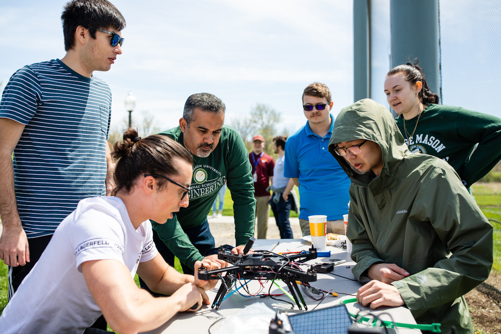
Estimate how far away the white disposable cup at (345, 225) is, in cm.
256.1
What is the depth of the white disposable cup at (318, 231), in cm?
240.4
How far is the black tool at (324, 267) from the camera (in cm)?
188.8
